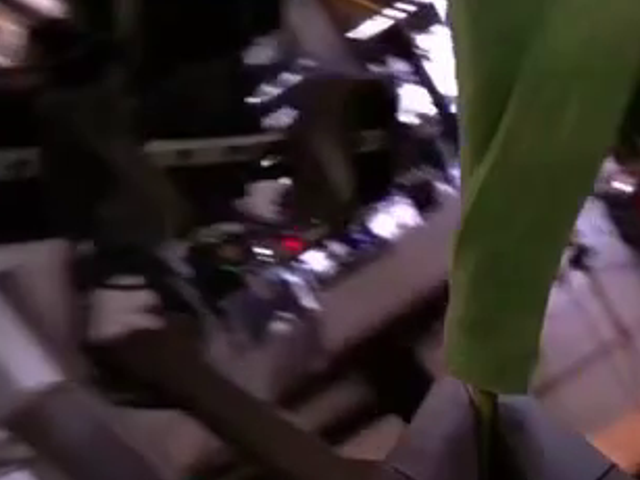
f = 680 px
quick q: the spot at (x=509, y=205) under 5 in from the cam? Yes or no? yes
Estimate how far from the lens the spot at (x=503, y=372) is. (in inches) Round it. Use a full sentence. The distance between the lens and the spot at (x=503, y=372) is 4 in.
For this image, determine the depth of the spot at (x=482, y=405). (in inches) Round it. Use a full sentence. The camera depth at the spot at (x=482, y=405) is 4 in.
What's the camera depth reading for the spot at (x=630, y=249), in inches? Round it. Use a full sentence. Along the camera's viewing axis, the spot at (x=630, y=249) is 130 in out.
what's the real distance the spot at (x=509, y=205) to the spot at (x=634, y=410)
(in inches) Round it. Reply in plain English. Straight-line distance, the spot at (x=509, y=205) to the spot at (x=634, y=410): 25 in.
